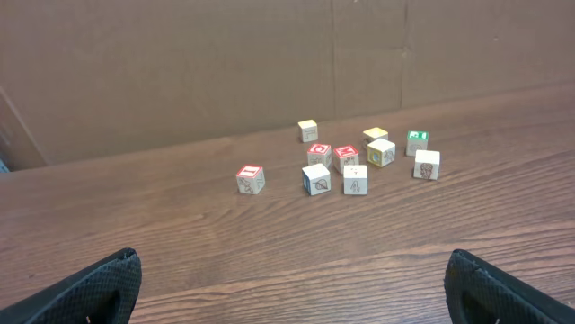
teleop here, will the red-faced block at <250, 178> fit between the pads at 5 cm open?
yes
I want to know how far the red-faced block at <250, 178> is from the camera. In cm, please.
About 41.0 cm.
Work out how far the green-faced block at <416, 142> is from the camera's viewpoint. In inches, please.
It's roughly 17.7 in from the lens.
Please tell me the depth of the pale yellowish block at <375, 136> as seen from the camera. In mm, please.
About 472 mm from the camera.
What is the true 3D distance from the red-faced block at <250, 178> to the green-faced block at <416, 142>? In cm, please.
Roughly 26.0 cm.
